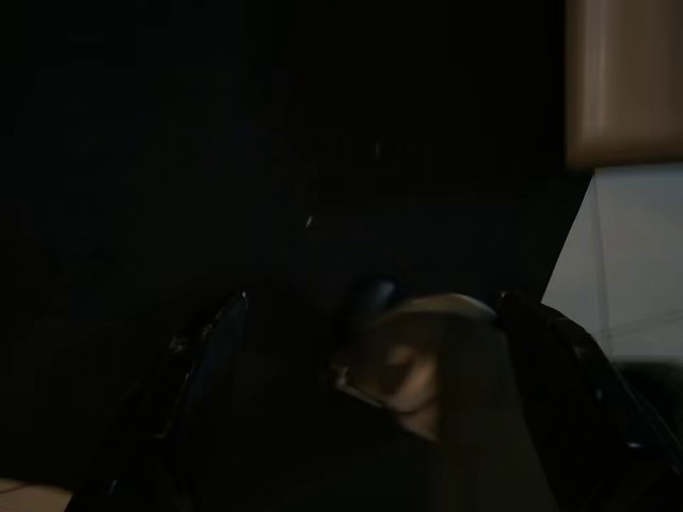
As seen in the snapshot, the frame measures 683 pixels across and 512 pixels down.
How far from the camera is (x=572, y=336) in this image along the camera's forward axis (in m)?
0.083

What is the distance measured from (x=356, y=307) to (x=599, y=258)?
44.8 centimetres

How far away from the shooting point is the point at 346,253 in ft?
1.996

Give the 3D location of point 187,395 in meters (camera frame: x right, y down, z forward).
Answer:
(-0.026, 0.023, 0.072)

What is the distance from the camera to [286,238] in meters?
0.595

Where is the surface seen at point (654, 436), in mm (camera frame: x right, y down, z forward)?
(47, 27, 64)

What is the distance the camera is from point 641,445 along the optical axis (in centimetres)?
6.3

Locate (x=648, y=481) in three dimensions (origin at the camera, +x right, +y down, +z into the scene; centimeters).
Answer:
(4.7, 3.4, 6.5)

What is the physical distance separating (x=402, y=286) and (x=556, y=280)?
293mm

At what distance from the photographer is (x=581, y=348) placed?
0.080 m

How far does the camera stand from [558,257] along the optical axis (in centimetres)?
72.6

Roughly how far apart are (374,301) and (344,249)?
0.088 m

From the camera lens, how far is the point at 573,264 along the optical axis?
0.732 metres

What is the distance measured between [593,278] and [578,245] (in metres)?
0.065

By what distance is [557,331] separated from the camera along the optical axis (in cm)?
8.6

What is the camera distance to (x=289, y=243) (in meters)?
0.596

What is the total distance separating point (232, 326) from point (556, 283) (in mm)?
742
